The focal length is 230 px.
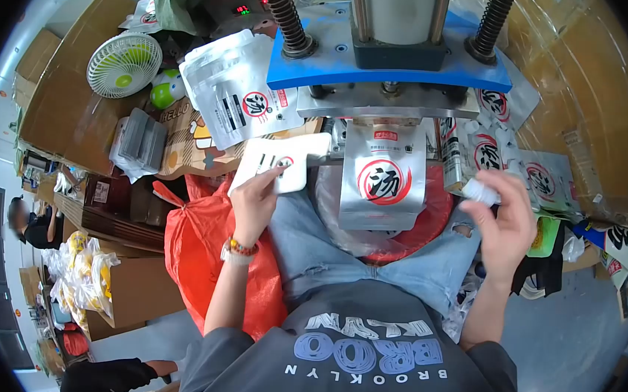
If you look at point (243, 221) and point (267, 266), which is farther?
point (267, 266)

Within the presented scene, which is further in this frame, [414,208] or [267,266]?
[267,266]

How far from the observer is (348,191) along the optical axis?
13.27 inches

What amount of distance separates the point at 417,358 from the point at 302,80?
31.7 centimetres

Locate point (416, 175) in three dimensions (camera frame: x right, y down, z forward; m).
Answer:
(0.155, -0.032, 0.321)

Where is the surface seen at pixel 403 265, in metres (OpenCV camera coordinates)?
(0.211, 0.165, 0.491)

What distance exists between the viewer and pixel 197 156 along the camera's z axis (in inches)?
19.08

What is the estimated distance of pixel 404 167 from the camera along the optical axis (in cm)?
32.3

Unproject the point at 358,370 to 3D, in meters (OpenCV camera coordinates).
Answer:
(0.046, 0.187, 0.187)

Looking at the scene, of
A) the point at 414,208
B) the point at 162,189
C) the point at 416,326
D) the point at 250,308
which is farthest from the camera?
the point at 250,308

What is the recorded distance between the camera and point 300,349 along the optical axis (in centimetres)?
21.4

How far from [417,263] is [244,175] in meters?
0.426

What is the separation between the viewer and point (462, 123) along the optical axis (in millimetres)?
336

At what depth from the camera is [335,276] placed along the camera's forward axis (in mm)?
487

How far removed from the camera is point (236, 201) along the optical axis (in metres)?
0.333

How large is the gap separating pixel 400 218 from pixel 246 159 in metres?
0.309

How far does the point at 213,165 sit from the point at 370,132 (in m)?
0.341

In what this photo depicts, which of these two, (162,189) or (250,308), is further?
(250,308)

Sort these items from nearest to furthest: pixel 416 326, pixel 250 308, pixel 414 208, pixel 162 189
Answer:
pixel 416 326
pixel 414 208
pixel 162 189
pixel 250 308

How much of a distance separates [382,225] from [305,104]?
231mm

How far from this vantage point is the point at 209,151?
1.566 feet

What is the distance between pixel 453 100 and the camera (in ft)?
0.744

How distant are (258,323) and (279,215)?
260 millimetres
